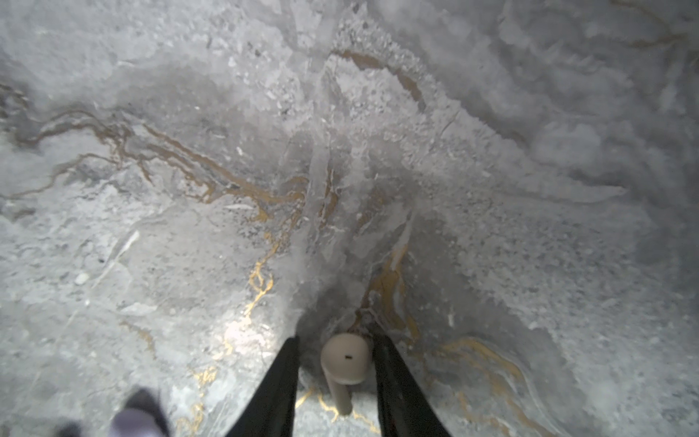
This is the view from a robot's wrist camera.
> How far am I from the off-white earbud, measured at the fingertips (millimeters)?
Looks like 5 mm.
